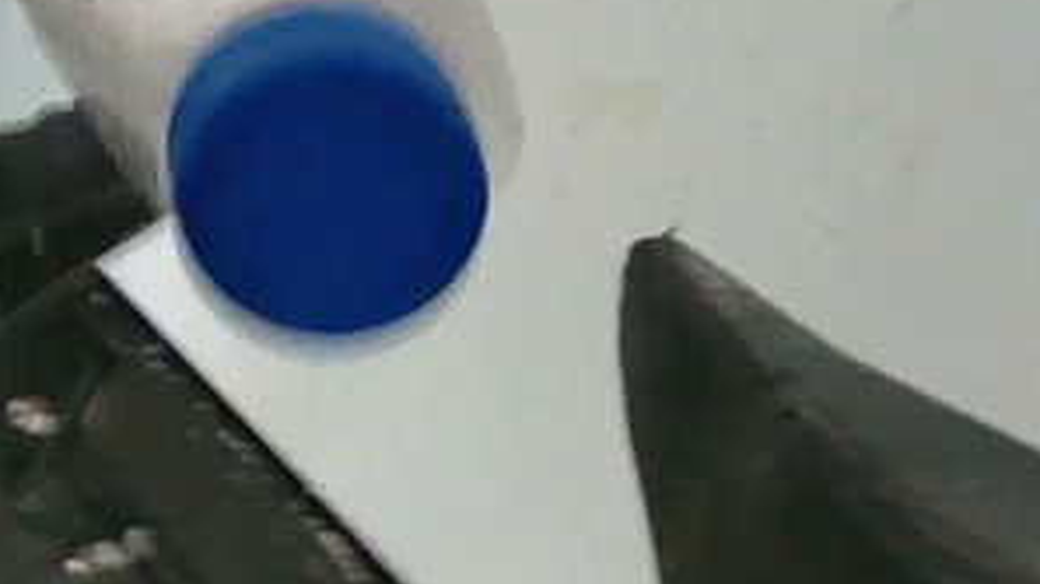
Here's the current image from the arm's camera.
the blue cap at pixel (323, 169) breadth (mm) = 29
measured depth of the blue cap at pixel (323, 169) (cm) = 13.8
